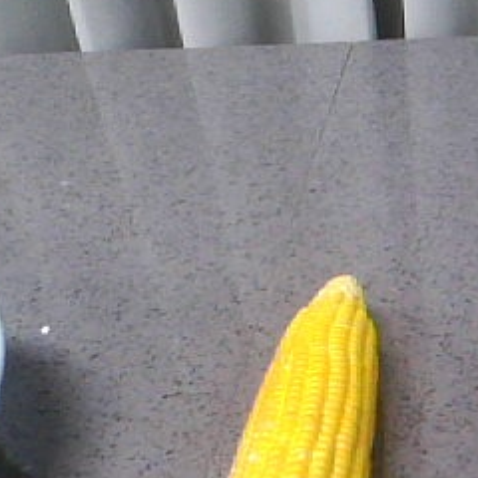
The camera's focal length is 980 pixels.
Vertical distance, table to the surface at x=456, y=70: 0.000 metres
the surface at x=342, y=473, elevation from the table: 0.039 metres
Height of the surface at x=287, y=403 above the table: 0.045 metres
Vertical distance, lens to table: 0.299 metres
